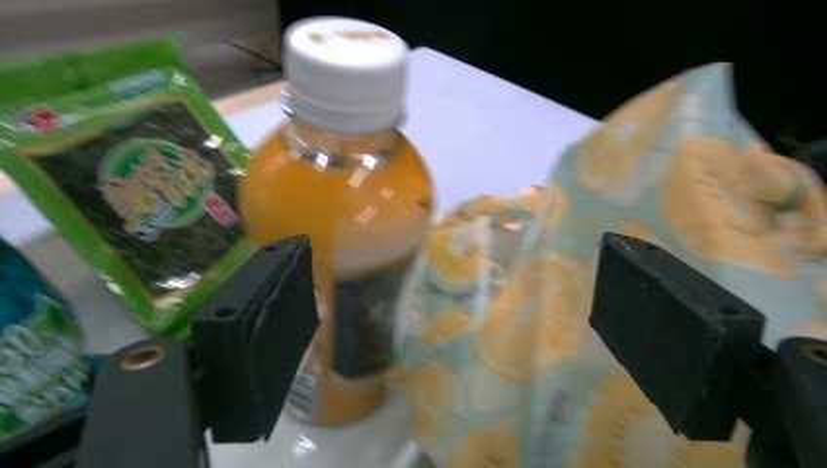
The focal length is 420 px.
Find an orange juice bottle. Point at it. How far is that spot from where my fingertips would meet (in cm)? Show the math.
Where the fingertips would meet: at (450, 262), depth ≈ 11.4 cm
Orange juice bottle: at (336, 209), depth ≈ 11.9 cm
Forward = object depth - fingertip depth = 11.9 - 11.4 = 0.5 cm
Right of the fingertips ≈ -3.1 cm
Down from the fingertips ≈ -1.4 cm
Straight-line distance = √(forward² + right² + down²) = √(0.5² + (-3.1)² + (-1.4)²) = 3.4 cm
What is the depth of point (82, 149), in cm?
21.1
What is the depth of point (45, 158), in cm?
20.0
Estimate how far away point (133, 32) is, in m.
1.320
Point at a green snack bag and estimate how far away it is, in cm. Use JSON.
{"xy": [147, 184], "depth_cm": 22.7}
